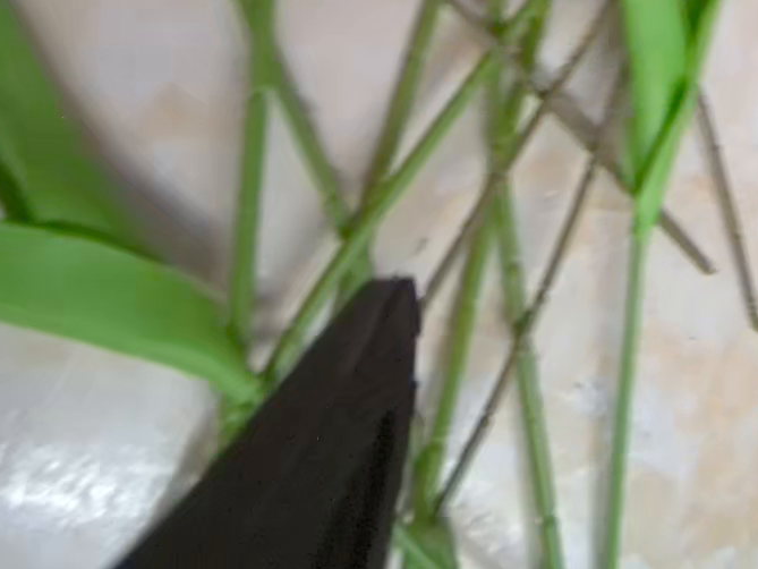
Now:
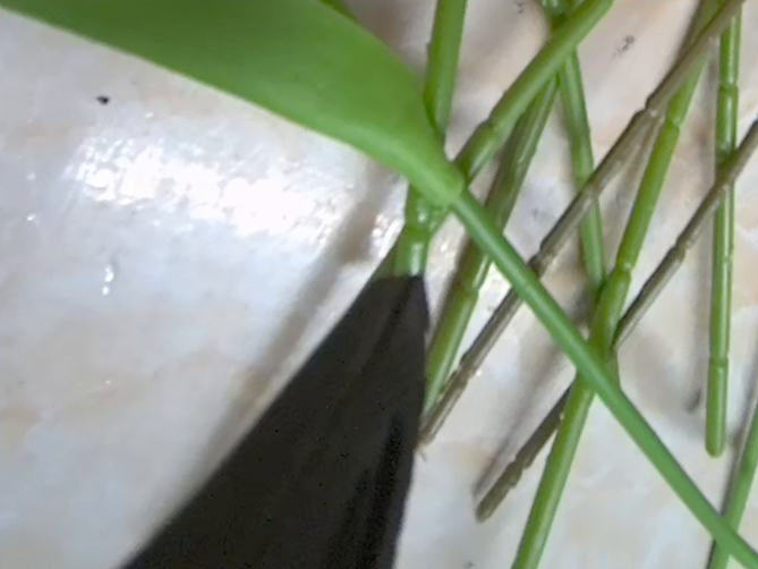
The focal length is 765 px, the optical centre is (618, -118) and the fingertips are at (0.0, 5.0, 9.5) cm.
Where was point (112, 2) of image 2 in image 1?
out of view
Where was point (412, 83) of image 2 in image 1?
[219, 309]
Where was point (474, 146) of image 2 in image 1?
[278, 353]
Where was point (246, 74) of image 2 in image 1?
[70, 317]
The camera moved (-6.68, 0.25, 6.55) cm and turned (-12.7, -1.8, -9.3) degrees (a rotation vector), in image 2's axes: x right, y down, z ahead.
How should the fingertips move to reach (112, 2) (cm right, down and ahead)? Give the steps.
In image 1: out of view, so can't triangulate
Estimated depth ≈ 10.2 cm
Right of the camera = (x - centre x) * depth / focal length = (112 - 618) * 10.2 / 765 = -6.7 cm
Down from the camera = (y - centre y) * depth / focal length = (2 - (-118)) * 10.2 / 765 = 1.6 cm
From the fingertips = (right, down, depth) - fingertips = (-6.7, 1.6, 10.2) - (0.0, 5.0, 9.5) = (-6.7, -3.4, 0.7) cm
Between the fingers? no
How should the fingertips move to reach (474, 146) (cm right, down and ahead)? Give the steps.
In image 1: (278, 353)
Lens distortion: small
Without the rotation = (278, 353) rotated by (12.7, 1.8, 9.3) degrees = (285, 90)
Parallax in x = 285 - 474 = -189 px
Pixels from centre = 285 - 618 = -333 px
Depth = (focal length * move right - pixels from centre * move ahead) / parallax = (765 * (-6.68) - (-333) * 6.55) / (-189) = (-5110.2 - (-2181.15)) / (-189) = -2929.05 / (-189) = 15.5 cm
Right of the camera ≈ -2.9 cm
Down from the camera ≈ 5.0 cm
From the fingertips = (right, down, depth) - fingertips = (-2.9, 5.0, 15.5) - (0.0, 5.0, 9.5) = (-2.9, 0.0, 6.0) cm
Between the fingers? no
